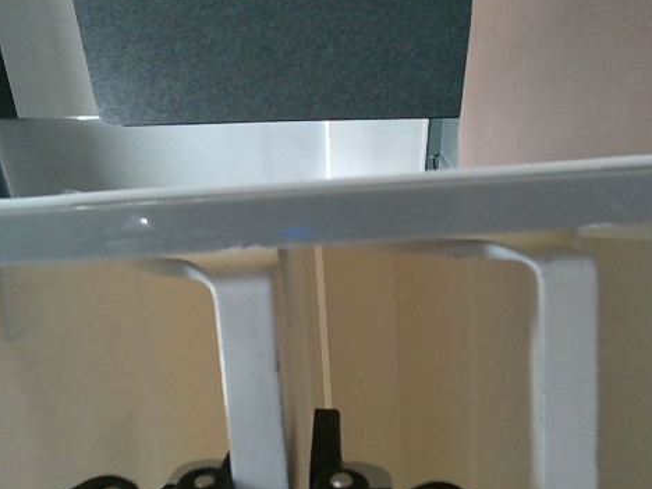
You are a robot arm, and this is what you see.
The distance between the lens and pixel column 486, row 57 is 46.4 centimetres.
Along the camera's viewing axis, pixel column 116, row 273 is 18.9 centimetres out.
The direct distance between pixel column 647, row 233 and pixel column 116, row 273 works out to 16.1 centimetres.
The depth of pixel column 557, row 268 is 11.0 centimetres.
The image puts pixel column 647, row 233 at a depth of 11.8 centimetres.
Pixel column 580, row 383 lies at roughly 11.2 centimetres from the camera.
